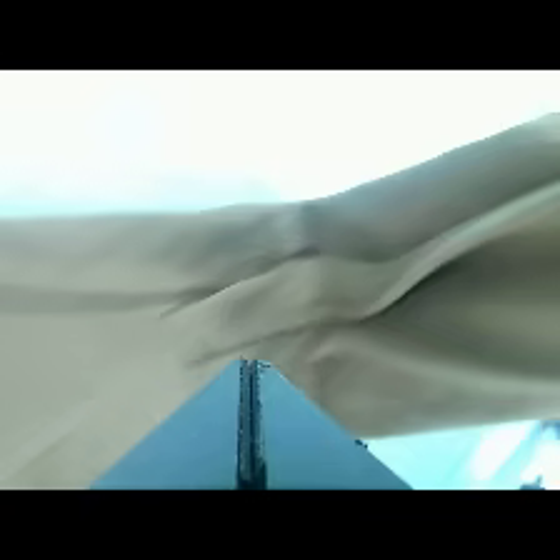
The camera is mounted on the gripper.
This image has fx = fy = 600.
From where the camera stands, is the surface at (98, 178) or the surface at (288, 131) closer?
The surface at (98, 178).
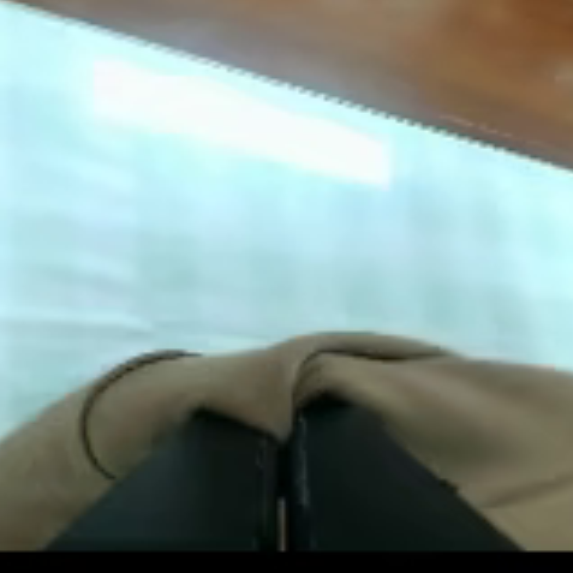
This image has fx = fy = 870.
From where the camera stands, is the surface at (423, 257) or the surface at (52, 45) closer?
The surface at (52, 45).
